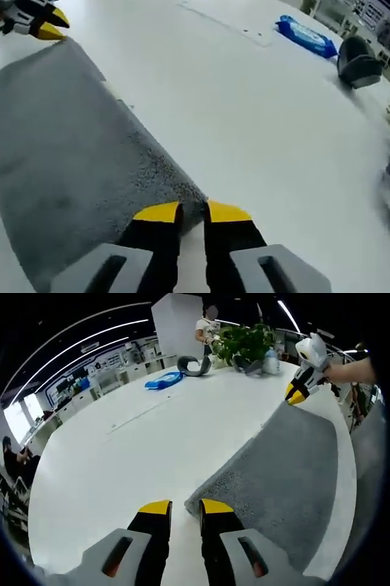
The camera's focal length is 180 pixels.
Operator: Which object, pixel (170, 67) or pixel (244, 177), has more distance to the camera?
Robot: pixel (170, 67)
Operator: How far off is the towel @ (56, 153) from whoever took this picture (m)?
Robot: 0.146
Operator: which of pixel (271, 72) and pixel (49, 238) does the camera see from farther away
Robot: pixel (271, 72)
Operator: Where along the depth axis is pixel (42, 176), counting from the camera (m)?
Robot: 0.131
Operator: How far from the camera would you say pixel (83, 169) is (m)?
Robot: 0.147
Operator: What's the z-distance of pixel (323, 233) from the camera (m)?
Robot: 0.146
